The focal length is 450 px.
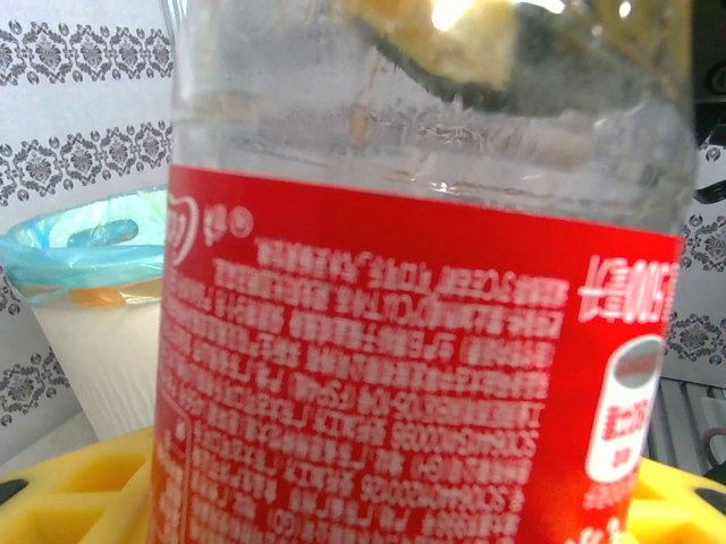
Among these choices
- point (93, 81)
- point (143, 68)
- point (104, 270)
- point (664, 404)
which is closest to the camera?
point (104, 270)

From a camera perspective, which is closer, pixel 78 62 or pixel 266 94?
pixel 266 94

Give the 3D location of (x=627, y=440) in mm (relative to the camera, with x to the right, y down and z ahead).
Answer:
(33, 20, 54)

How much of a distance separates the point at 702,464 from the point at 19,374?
0.83 m

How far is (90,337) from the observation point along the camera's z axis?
36.8 centimetres

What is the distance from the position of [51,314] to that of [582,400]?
0.42 metres

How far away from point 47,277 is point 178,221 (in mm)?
359

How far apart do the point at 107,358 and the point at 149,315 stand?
2.42 inches

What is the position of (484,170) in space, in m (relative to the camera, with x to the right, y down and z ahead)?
(0.015, -0.012, 0.050)

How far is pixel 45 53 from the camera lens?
1.851 feet

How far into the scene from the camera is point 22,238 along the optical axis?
1.424ft

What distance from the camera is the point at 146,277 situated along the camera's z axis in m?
0.35

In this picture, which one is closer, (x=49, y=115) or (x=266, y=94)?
(x=266, y=94)

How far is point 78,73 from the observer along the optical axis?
0.60 metres

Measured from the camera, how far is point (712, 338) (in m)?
0.57

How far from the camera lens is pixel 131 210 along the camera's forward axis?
559mm

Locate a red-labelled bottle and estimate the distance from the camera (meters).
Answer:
(420, 374), 0.048 meters

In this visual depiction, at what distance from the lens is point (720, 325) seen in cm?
56.0
